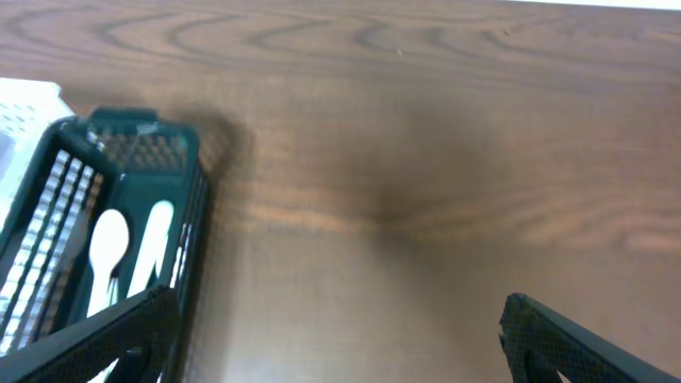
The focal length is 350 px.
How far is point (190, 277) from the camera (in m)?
0.314
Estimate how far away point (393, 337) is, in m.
0.310
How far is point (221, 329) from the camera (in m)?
0.309
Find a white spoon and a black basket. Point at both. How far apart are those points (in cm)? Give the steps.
White spoon: at (110, 239), depth ≈ 32.2 cm
Black basket: at (114, 161), depth ≈ 33.4 cm
Difference in the image plane ≈ 7.5 cm
Depth difference = 33.4 - 32.2 = 1.2 cm
Total distance = sqrt(difference in the image plane^2 + depth difference^2) = sqrt(7.5^2 + 1.2^2) = 7.6 cm
